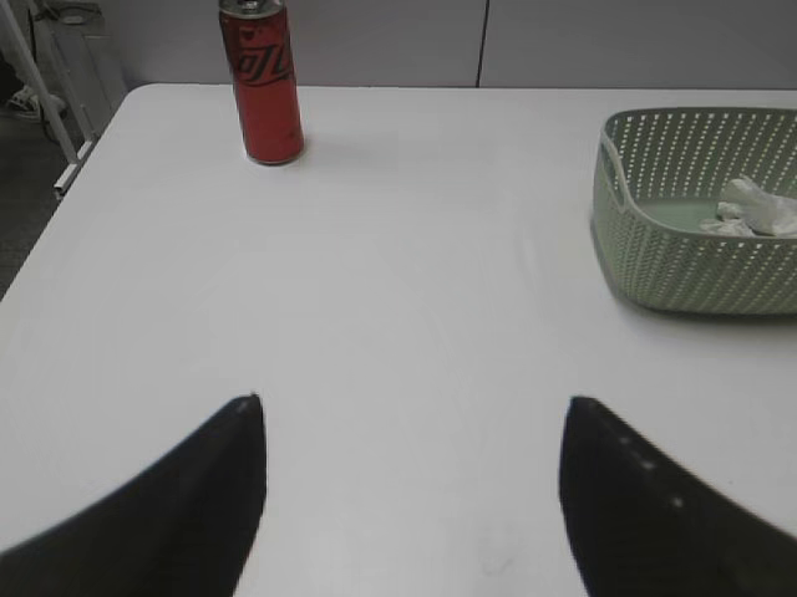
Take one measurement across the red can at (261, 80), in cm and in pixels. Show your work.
Real size ~ 5.2 cm
Opposite edges: (232, 85), (294, 76)
Size in pixels = sqrt((294 - 232)**2 + (85 - 76)**2) = 63 px
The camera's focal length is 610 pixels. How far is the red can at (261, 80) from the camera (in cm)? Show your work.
Distance from the camera = focal length * real size / size in pixels = 610 * 5.2 / 63 = 50.3 cm
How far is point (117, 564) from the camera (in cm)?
6.6
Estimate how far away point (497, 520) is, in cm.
35.4
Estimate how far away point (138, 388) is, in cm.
40.0
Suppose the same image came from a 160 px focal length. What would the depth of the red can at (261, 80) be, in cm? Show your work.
Distance from the camera = focal length * real size / size in pixels = 160 * 5.2 / 63 = 13.2 cm
